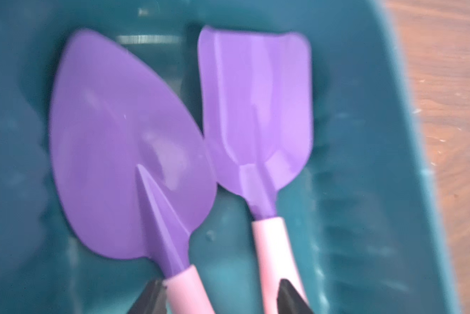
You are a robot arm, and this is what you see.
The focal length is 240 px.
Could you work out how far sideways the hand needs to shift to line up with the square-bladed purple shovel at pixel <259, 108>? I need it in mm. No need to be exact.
24 mm right

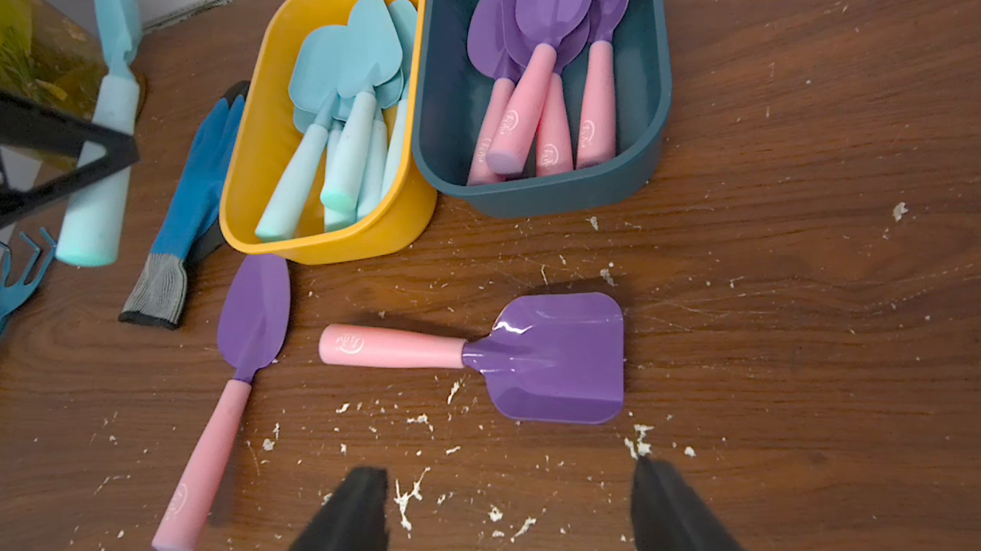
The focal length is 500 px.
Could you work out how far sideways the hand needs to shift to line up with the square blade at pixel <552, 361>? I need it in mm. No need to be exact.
35 mm right

